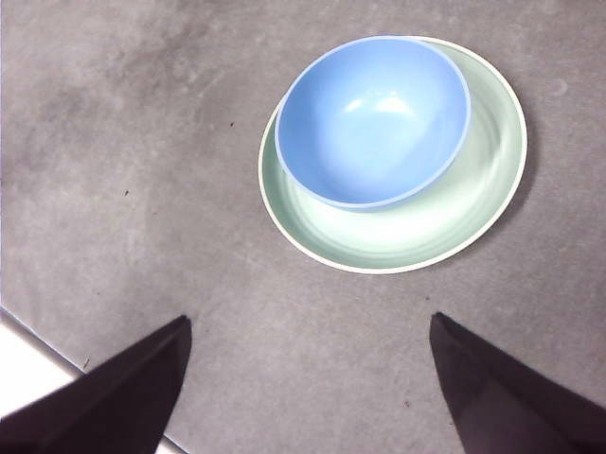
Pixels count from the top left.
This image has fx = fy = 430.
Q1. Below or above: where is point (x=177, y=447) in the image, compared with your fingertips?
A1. below

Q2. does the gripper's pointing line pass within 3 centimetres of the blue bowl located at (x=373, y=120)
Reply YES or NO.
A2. NO

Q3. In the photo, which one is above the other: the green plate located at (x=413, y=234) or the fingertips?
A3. the green plate located at (x=413, y=234)

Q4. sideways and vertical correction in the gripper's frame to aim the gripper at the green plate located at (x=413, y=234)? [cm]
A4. right: 7.6 and down: 4.8

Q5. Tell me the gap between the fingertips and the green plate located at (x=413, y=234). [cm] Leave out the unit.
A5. 20.9

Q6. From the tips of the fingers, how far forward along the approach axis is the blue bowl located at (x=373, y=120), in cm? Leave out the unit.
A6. 26.8

